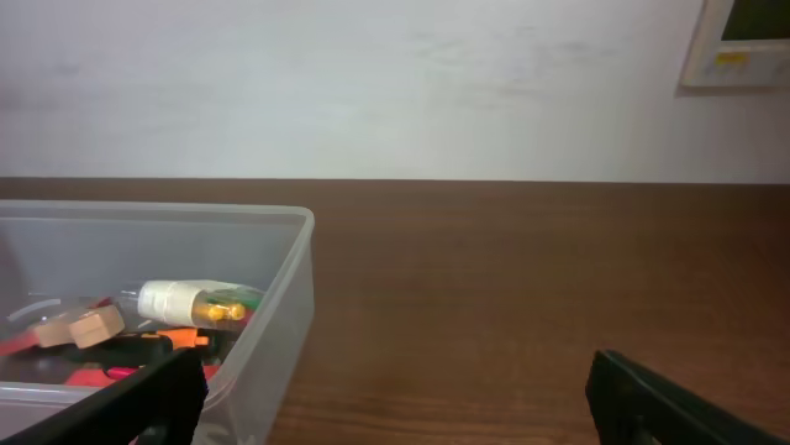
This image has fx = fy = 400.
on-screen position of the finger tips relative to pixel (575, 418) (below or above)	above
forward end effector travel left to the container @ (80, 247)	24.7 cm
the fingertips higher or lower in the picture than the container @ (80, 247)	lower
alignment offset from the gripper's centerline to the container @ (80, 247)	28.7 cm left and 10.2 cm down
